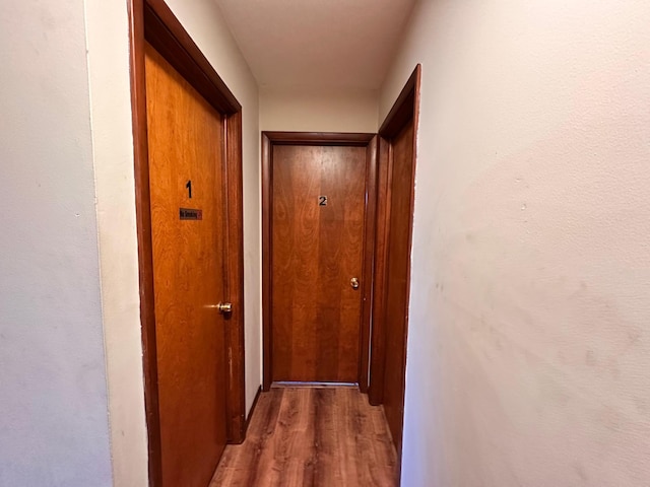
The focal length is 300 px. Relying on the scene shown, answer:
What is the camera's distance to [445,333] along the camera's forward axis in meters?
0.92

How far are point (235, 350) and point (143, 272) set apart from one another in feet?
3.43

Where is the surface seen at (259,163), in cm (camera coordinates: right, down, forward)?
(-47, -57, 213)

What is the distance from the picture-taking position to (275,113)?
2152 mm

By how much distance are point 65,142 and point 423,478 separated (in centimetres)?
149

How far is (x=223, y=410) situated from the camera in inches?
67.4

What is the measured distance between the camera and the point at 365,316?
229cm

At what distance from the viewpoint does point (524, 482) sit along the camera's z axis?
0.55 meters

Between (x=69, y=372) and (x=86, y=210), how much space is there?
15.3 inches

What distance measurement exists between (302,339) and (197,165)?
1.61 meters

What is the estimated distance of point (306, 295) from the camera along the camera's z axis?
235cm

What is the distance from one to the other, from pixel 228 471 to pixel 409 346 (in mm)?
1235

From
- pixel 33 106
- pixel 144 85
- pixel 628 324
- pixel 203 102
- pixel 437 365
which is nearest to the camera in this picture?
pixel 628 324

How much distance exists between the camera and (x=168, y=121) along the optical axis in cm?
106

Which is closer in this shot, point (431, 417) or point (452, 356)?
point (452, 356)

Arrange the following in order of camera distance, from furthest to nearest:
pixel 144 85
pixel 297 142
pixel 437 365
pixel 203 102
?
pixel 297 142 → pixel 203 102 → pixel 437 365 → pixel 144 85

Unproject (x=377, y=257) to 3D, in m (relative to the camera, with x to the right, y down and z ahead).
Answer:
(0.38, 0.10, 2.14)

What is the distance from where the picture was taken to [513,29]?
61 cm

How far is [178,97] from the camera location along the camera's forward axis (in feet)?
3.71

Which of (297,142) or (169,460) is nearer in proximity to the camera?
(169,460)

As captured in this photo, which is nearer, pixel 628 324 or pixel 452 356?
pixel 628 324

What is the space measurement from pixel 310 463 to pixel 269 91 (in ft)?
7.83

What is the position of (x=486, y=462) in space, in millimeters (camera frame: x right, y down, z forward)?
(370, 500, 677)
